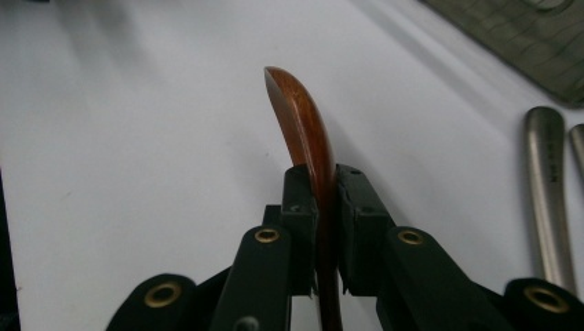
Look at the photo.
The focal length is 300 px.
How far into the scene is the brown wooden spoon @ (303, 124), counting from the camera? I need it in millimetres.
90 millimetres.

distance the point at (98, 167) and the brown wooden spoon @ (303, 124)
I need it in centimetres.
13.3 centimetres.

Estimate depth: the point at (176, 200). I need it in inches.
5.8 inches.

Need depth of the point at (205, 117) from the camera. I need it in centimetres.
16.8 centimetres.

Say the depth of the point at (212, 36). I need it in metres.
0.197 metres.

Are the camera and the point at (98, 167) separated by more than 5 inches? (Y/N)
Y.

